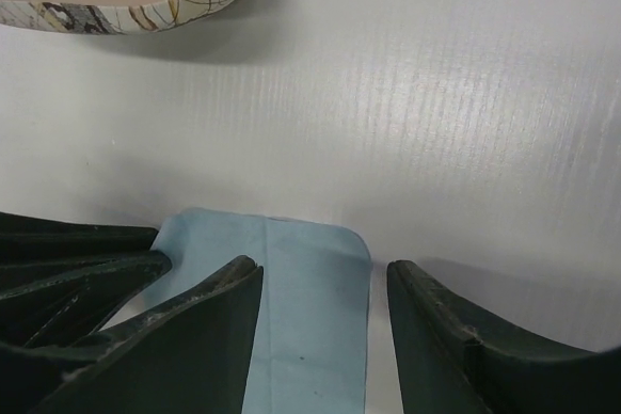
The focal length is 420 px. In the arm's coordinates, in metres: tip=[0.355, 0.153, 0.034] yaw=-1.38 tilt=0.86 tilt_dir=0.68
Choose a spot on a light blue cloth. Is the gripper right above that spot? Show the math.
Light blue cloth: at (304, 400)
Where the gripper would land: (356, 253)
Error right in the image ≈ -0.026 m
Error up in the image ≈ -0.074 m
Image right, in the arm's axes = (cos(yaw), sin(yaw)) = (cos(-1.38), sin(-1.38)) = (0.190, -0.982)
Image up, in the arm's axes = (-sin(yaw), cos(yaw)) = (0.982, 0.190)
Move = error right * image right + error up * image up = -0.026 * (0.190, -0.982) + (-0.074) * (0.982, 0.190) = (-0.078, 0.011) m
Goal = tip + move = (0.355, 0.153) + (-0.078, 0.011) = (0.277, 0.164) m
Length of the move = sqrt((-0.078)^2 + 0.011^2) = 0.079 m
Lined up (within 0.02 m)? 0.079 >= 0.02, so no
